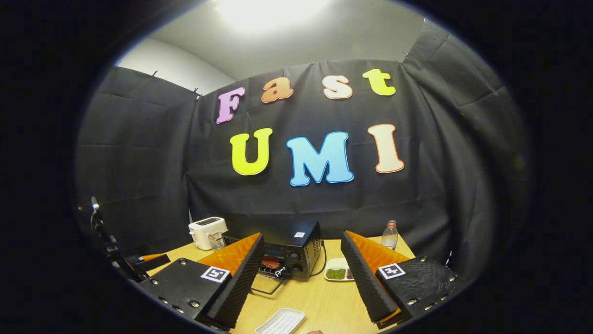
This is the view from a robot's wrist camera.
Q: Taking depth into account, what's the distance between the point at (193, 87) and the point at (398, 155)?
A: about 252.5 cm
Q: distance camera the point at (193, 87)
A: about 151.6 cm
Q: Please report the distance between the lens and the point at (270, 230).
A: about 53.9 cm
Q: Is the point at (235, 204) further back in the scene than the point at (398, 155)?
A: yes
